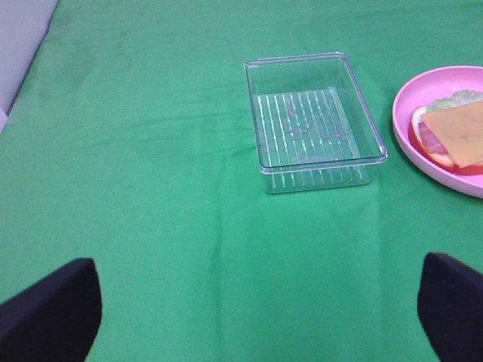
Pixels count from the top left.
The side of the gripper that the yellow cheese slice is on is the right.
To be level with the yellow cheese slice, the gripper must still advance 337 mm.
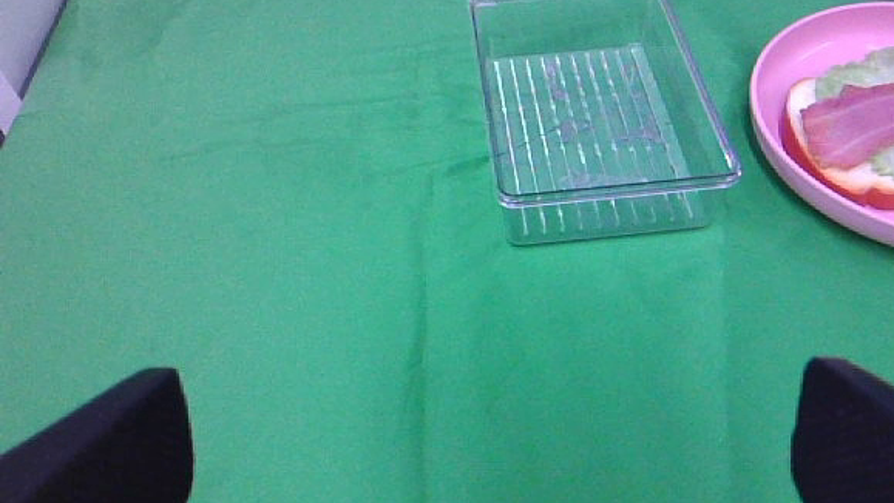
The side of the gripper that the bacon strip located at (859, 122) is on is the right.
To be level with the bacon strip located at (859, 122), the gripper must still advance 343 mm.
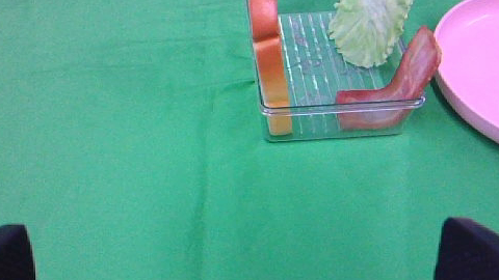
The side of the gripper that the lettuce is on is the right.
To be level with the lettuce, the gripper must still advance 396 mm.
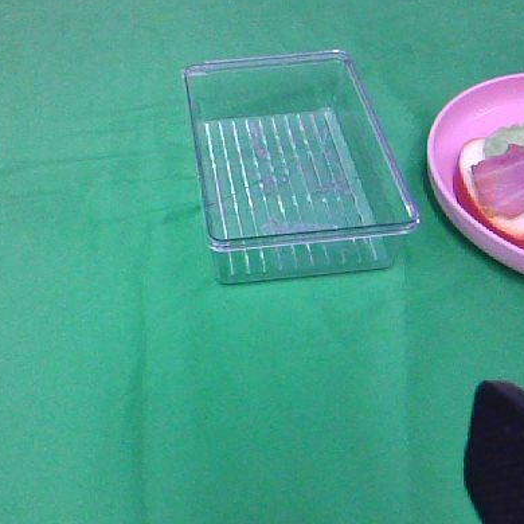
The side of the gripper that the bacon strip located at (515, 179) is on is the right.
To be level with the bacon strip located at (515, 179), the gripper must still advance 343 mm.
